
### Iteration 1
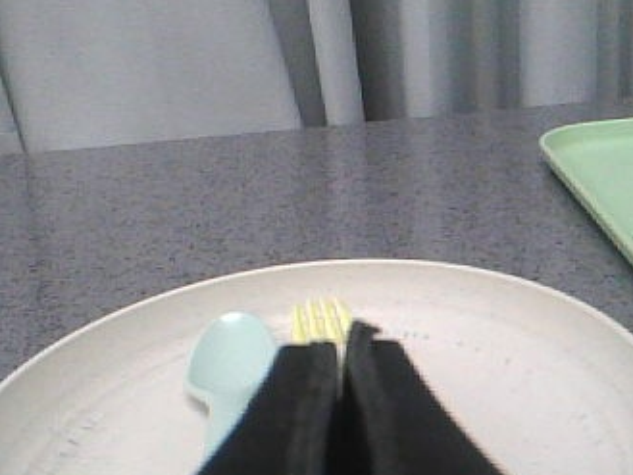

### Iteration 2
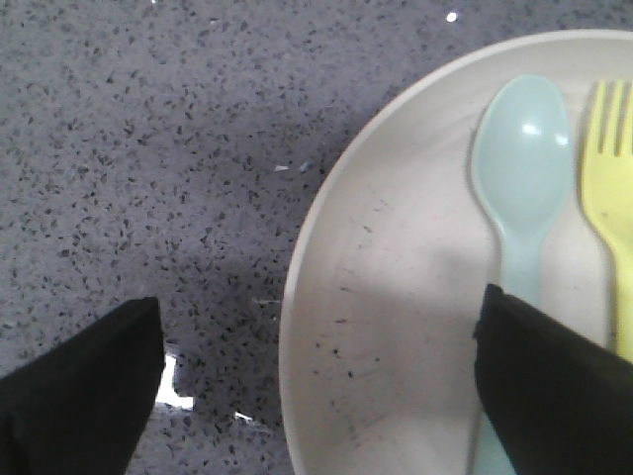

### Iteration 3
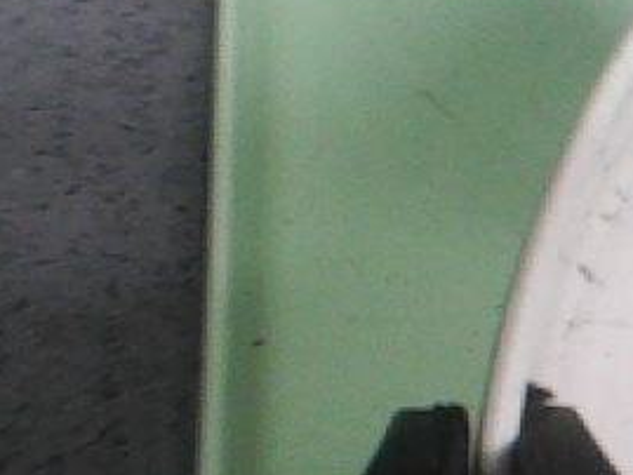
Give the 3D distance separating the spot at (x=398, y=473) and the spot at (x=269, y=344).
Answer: ~0.151 meters
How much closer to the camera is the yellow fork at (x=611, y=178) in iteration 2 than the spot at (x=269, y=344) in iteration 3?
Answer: 0.088 meters
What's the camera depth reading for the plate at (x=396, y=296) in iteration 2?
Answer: ~0.168 meters
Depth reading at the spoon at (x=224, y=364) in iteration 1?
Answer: ~0.329 meters
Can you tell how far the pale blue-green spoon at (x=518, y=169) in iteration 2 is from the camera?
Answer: ~0.165 meters
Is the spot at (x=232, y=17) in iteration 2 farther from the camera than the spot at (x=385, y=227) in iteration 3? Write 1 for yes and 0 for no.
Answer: 0
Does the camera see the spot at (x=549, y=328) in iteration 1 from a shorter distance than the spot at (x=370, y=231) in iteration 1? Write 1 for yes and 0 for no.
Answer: 1
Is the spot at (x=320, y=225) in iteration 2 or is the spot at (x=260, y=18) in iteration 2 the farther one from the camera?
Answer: The spot at (x=260, y=18) in iteration 2
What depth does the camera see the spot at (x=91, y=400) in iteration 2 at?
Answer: ~0.078 meters
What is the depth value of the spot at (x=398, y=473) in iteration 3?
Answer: ~0.104 meters
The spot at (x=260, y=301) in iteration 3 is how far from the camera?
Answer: ~0.256 meters
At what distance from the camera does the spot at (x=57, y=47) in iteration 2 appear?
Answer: ~0.183 meters
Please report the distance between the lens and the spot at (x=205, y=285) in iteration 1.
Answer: ~0.354 meters
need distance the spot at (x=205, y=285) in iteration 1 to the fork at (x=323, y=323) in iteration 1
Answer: ~0.047 meters
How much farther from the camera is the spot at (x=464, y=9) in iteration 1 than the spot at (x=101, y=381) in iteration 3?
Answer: 0.403 meters
